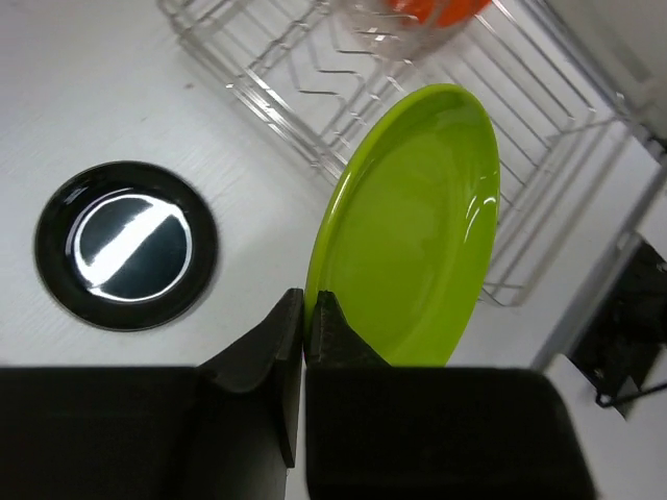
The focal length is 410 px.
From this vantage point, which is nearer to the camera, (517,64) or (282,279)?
(282,279)

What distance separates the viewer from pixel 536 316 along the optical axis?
483 millimetres

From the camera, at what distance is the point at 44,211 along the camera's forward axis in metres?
0.339

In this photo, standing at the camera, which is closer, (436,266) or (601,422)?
(436,266)

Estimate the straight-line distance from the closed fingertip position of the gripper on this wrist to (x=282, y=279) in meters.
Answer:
0.259

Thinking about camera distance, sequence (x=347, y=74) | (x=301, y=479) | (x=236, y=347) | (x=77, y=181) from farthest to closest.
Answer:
1. (x=347, y=74)
2. (x=301, y=479)
3. (x=77, y=181)
4. (x=236, y=347)

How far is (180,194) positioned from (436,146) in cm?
26.1

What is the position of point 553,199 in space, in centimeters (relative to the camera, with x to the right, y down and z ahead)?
(28.4, -6.8, 50.5)

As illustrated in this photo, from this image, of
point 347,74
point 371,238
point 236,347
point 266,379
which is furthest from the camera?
point 347,74

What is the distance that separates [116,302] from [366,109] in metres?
0.316

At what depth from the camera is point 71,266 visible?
346 millimetres

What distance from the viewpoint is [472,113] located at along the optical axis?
0.176 metres

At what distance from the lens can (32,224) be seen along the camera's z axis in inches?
13.80

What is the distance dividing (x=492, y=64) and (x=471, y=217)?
0.372 m

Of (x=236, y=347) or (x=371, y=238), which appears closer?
(x=236, y=347)

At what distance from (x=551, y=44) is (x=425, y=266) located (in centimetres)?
48.4

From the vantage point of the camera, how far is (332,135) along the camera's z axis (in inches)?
17.04

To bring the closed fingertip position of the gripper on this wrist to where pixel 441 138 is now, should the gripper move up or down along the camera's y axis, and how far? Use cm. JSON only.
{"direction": "up", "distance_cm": 6.9}

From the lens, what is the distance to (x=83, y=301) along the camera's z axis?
343 millimetres

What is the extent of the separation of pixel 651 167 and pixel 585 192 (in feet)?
0.422

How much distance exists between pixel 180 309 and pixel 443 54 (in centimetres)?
40.9

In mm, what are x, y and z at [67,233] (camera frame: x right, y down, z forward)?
(-221, -17, 347)

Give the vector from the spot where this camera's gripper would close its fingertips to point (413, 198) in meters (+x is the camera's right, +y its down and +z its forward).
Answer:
(0.046, -0.042, 0.040)

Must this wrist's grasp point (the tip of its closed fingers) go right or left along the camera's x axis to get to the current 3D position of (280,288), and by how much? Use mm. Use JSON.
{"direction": "left", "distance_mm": 39}

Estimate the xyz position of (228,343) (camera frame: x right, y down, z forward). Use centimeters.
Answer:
(-9.1, 8.4, 38.6)

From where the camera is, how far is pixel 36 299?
1.135ft

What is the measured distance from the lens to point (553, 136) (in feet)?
1.687
